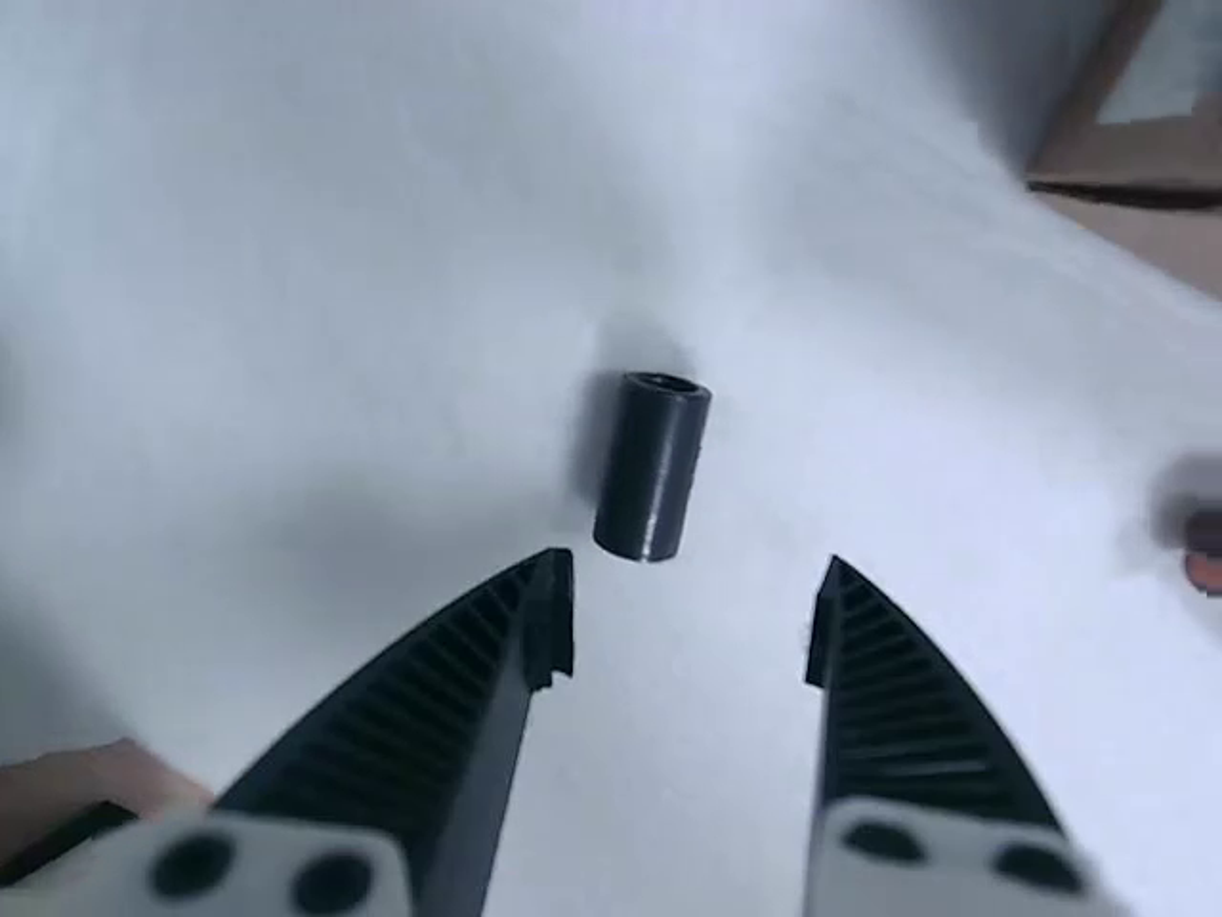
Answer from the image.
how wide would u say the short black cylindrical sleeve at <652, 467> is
1.7 centimeters.
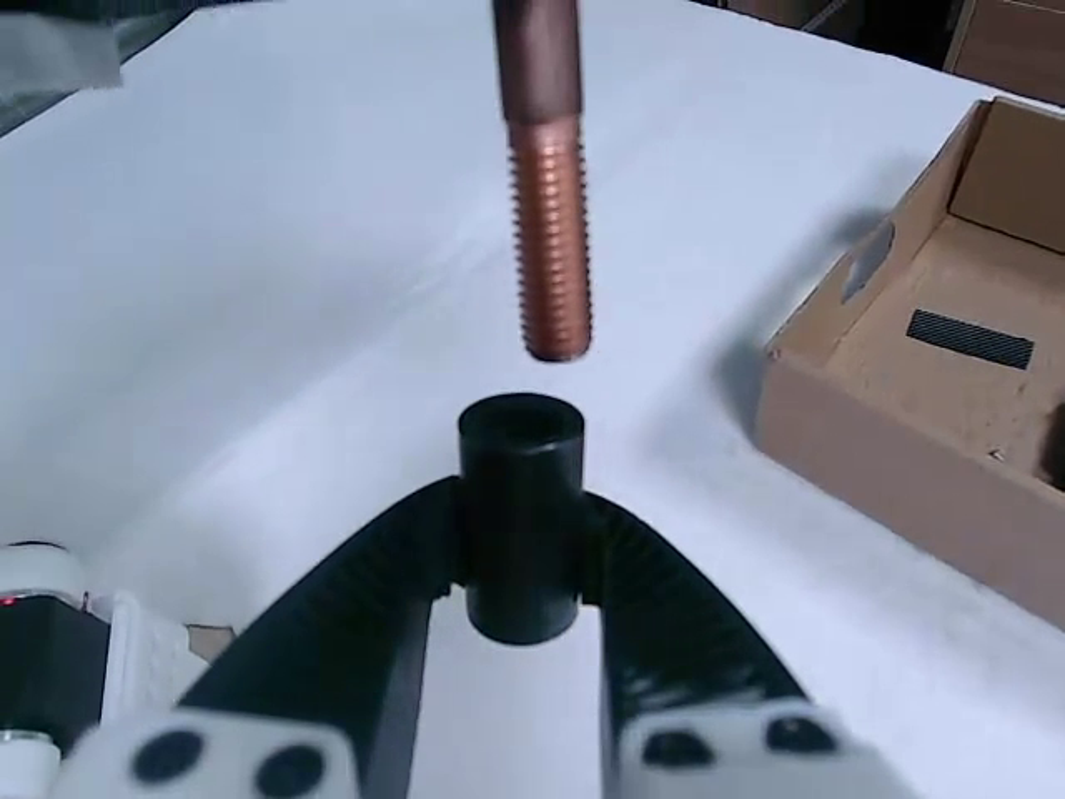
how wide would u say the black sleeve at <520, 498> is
2.3 centimeters.
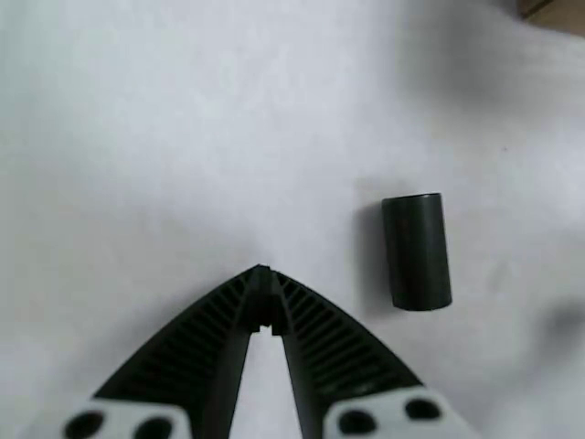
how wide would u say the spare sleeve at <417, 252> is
1.8 centimeters.
